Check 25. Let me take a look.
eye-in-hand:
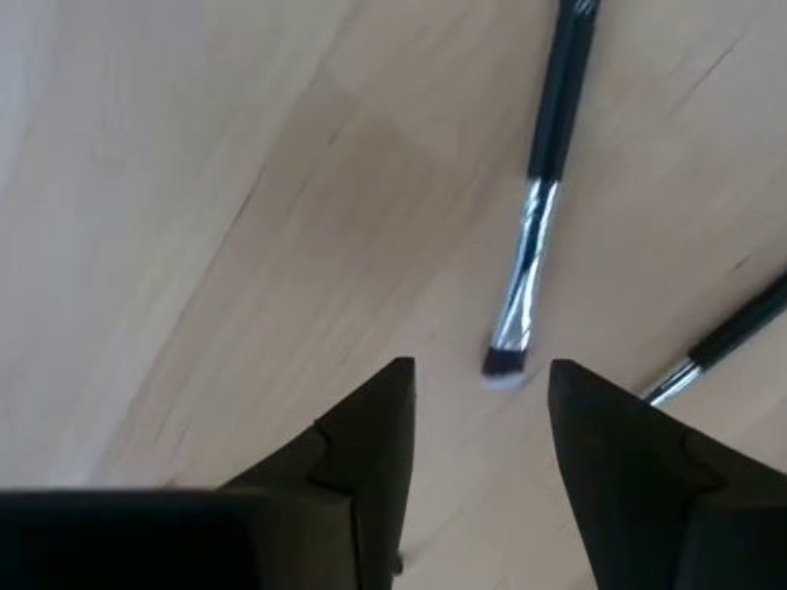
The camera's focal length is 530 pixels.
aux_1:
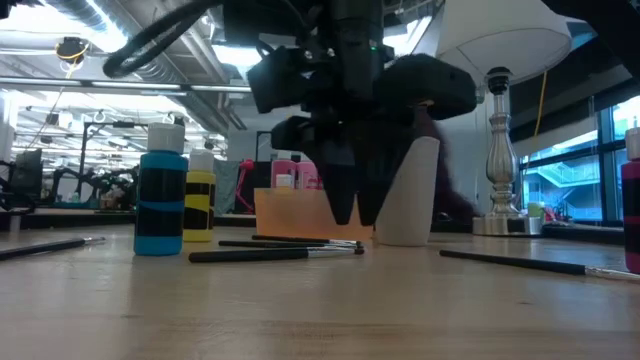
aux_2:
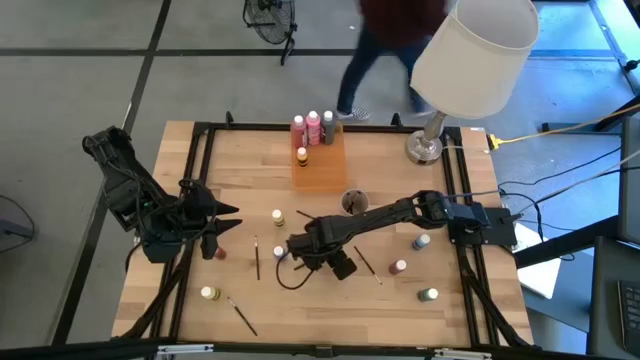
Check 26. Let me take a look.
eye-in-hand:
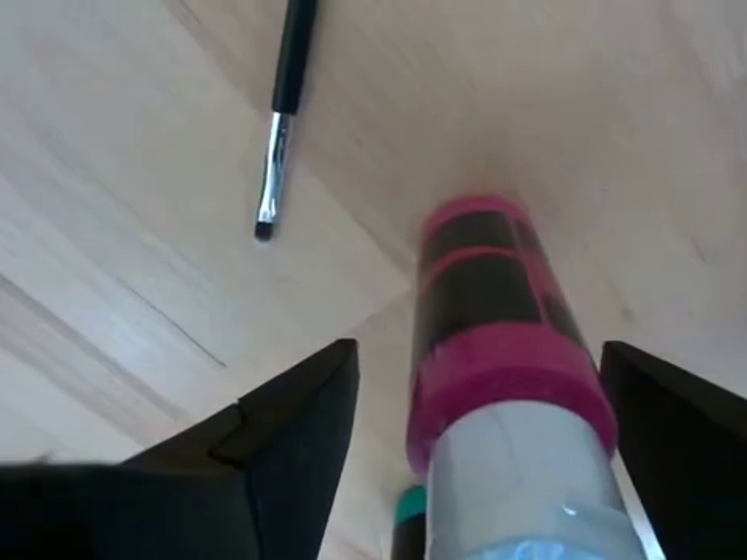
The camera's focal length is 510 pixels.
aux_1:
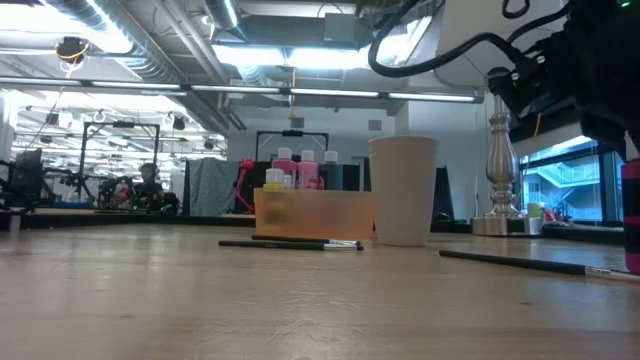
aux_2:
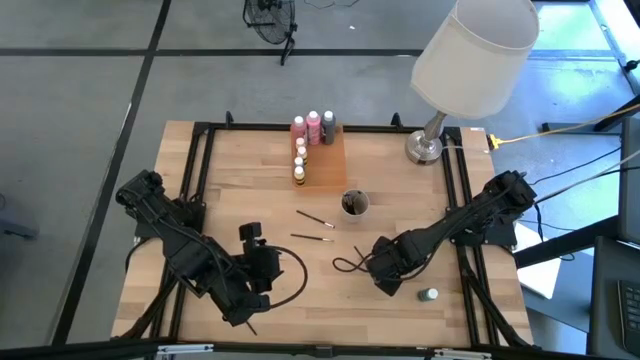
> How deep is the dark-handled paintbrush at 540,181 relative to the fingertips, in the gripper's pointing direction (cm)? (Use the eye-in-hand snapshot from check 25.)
2.1 cm.
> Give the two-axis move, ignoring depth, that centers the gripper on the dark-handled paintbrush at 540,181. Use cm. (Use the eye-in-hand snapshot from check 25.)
Right by 1.2 cm, up by 3.7 cm.
